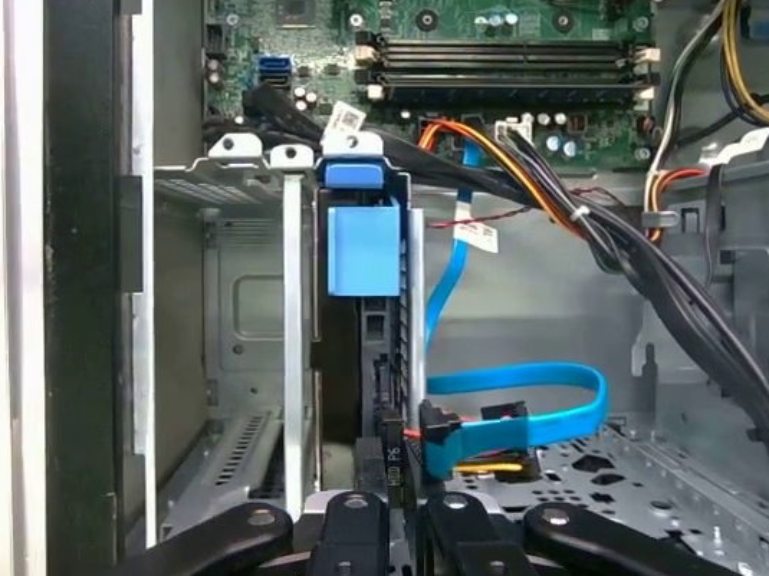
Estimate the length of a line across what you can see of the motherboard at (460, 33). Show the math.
Actual size ≈ 24.2 cm
Edge pixels: (206, 33), (651, 33)
Apparent size = 651 − 206 = 445 px
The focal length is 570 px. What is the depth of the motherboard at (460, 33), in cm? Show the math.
Depth = focal length × actual size ÷ apparent size = 570 × 24.2 ÷ 445 = 31.0 cm
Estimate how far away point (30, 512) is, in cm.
31.9
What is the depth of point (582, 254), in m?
0.329
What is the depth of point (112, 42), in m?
0.149
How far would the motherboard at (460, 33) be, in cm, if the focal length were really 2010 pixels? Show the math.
Depth = focal length × actual size ÷ apparent size = 2010 × 24.2 ÷ 445 = 109.3 cm
